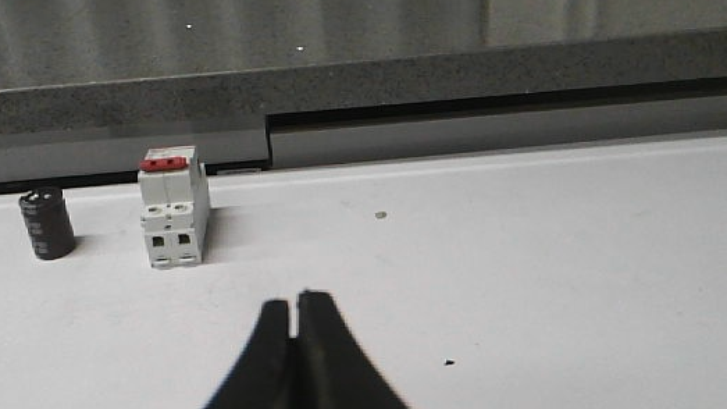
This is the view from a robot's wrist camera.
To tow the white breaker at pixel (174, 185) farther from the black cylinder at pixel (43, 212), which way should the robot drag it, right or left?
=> right
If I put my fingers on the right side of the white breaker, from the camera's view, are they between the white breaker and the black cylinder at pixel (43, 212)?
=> no
